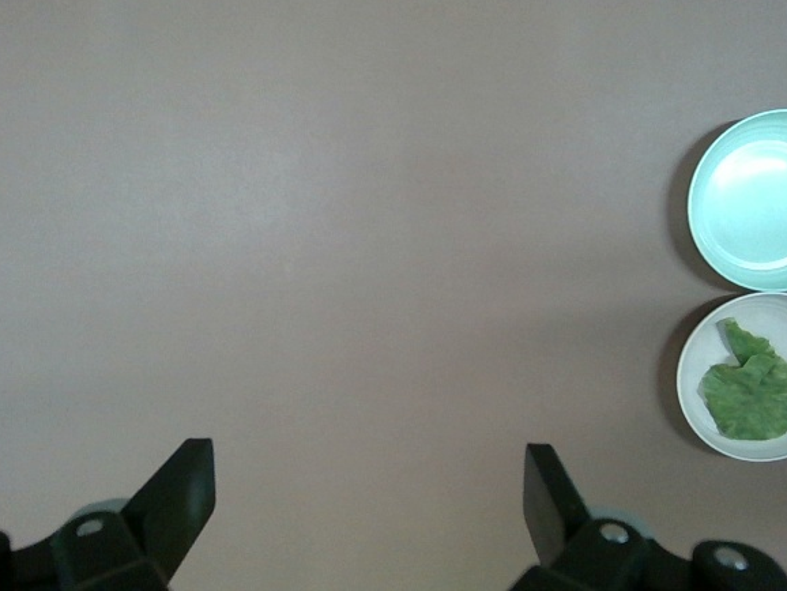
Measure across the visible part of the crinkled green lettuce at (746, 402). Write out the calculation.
Physical size ≈ 12.1 cm
Edges: (735, 438), (767, 340)
Size in pixels = √((767 - 735)² + (438 - 340)²) = 103 px
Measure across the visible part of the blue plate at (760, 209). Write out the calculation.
Physical size ≈ 19.4 cm
Edges: (761, 113), (761, 290)
Size in pixels = 290 - 113 = 177 px
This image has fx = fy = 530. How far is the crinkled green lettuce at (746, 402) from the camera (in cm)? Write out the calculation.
Distance from the camera = focal length × physical size / size in pixels = 530 × 12.1 / 103 = 62.3 cm
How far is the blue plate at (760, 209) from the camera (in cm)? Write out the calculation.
Distance from the camera = focal length × physical size / size in pixels = 530 × 19.4 / 177 = 58.1 cm
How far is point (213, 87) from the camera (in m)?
0.598
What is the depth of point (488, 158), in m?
0.599
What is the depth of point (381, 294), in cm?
61.8
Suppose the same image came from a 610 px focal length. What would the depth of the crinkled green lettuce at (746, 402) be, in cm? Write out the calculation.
Distance from the camera = focal length × physical size / size in pixels = 610 × 12.1 / 103 = 71.7 cm
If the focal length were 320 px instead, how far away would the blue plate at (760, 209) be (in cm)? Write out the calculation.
Distance from the camera = focal length × physical size / size in pixels = 320 × 19.4 / 177 = 35.1 cm
